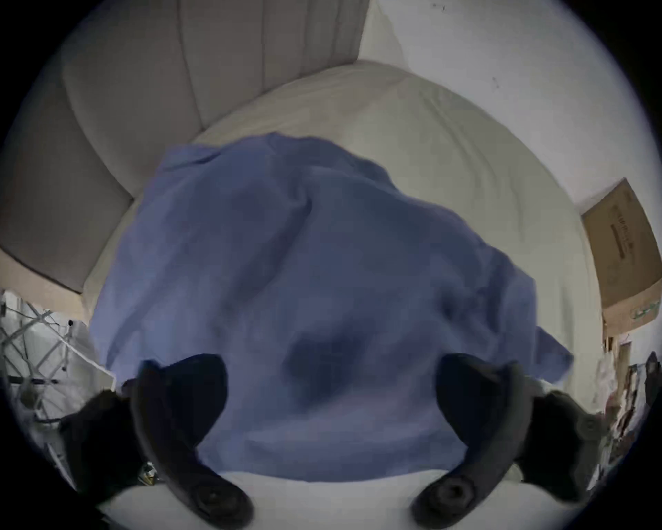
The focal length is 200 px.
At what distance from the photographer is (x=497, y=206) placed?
0.20 m

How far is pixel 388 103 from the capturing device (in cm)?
25.8

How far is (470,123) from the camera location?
0.30m

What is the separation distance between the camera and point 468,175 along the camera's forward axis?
0.21 meters

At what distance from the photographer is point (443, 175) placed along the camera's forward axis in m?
0.20

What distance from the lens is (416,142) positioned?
219mm

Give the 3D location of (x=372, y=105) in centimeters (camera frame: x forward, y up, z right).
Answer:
(24.7, 26.3, 6.7)

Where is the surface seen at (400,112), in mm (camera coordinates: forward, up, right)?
(250, 258, 116)

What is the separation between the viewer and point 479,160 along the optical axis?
233 mm

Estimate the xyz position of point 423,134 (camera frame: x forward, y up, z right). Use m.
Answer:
(0.231, 0.198, 0.139)

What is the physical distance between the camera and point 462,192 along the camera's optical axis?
7.70 inches

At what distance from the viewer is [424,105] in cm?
28.1
